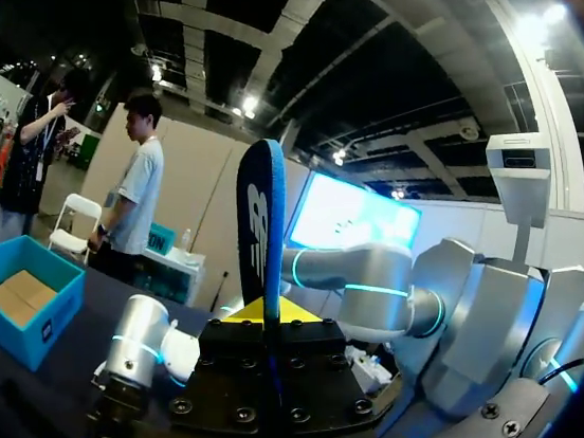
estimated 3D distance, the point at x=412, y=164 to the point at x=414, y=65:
4.3 m
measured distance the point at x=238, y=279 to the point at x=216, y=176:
1.0 m
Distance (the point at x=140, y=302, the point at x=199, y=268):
1.3 m
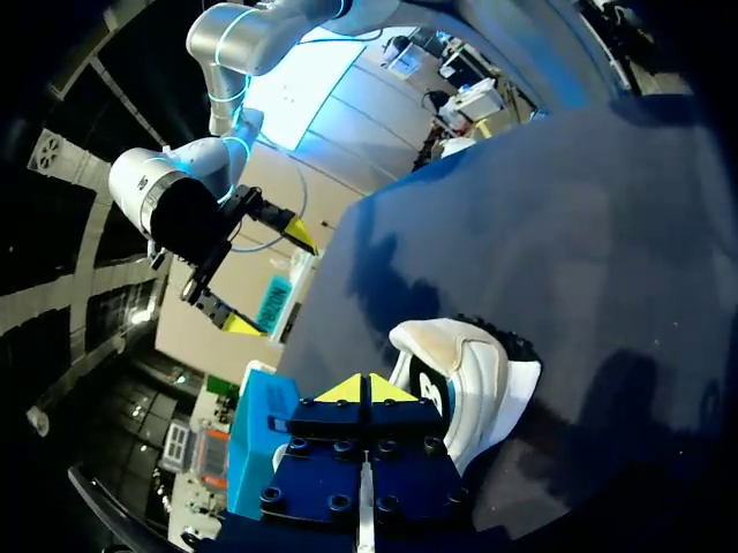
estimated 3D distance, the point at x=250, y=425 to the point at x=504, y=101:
2.6 m
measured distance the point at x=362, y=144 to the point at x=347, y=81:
0.8 m
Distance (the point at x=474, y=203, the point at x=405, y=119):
2.5 m
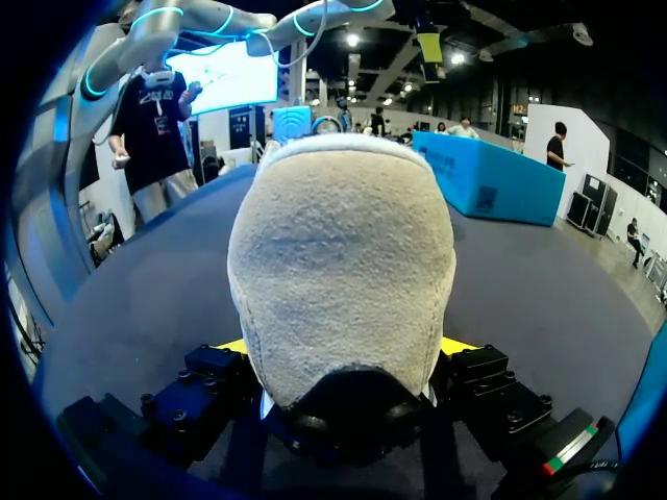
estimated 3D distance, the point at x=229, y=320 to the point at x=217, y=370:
0.1 m
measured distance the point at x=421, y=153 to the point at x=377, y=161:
0.6 m
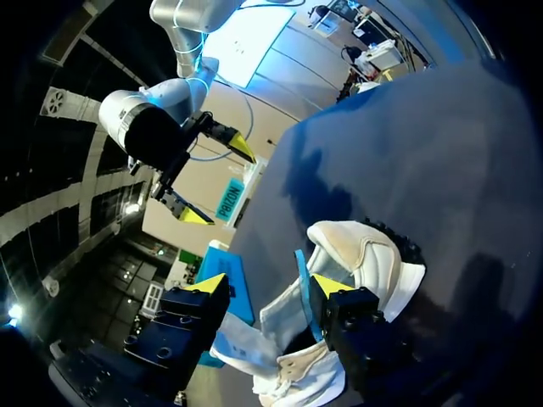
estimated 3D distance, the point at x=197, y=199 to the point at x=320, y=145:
2.1 m
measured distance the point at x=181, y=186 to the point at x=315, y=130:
2.1 m
